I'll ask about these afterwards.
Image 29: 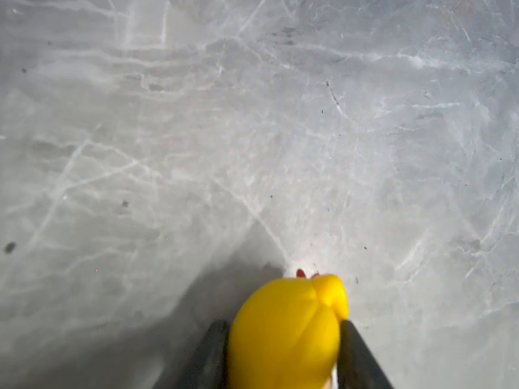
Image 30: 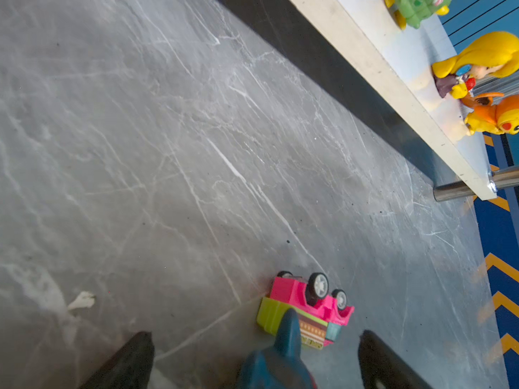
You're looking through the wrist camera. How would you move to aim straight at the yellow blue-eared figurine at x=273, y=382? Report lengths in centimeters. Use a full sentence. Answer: Lining the jaws up with the yellow blue-eared figurine at x=273, y=382 requires a translation of 0.8cm to the right and 1.1cm down.
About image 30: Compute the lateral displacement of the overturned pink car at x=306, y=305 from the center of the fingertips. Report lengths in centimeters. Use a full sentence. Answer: To line the gripper up with the overturned pink car at x=306, y=305, it needs to move 2.8cm to the right.
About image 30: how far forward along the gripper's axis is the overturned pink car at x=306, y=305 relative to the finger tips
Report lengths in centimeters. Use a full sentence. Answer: The remaining forward travel before the fingers are even with the overturned pink car at x=306, y=305 is 2.9cm.
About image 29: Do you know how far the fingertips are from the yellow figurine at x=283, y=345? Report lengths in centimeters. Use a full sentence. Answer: Measured at the fingertips, my distance to the yellow figurine at x=283, y=345 is 1.4cm.
